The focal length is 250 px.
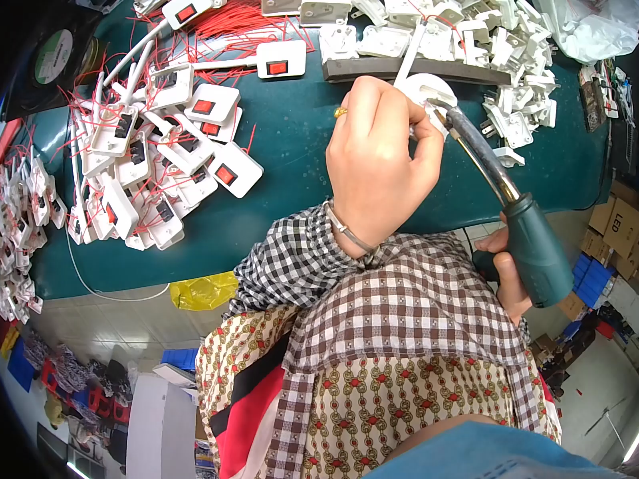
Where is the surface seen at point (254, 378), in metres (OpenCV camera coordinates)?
(-0.058, 0.115, 0.175)

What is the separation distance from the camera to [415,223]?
1.028ft

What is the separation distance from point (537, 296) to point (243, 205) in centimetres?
29.9

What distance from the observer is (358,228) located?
19.2 centimetres

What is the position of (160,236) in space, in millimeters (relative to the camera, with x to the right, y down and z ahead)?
(-170, -3, 220)

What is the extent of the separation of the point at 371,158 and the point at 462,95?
21.4cm

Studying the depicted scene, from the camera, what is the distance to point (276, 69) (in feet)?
0.624

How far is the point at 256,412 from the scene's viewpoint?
0.520ft

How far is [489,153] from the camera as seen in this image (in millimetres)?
135

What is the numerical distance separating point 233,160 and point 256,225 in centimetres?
9.0

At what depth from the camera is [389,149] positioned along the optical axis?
136 mm

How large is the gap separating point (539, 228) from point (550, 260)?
0.080ft

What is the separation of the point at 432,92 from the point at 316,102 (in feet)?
0.389

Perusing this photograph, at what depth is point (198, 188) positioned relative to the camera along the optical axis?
0.213 metres

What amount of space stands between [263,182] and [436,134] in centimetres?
18.1

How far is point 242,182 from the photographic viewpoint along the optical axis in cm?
22.4

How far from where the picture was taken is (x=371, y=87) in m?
0.137

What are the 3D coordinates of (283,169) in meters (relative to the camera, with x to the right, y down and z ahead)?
(-0.040, -0.075, 0.256)
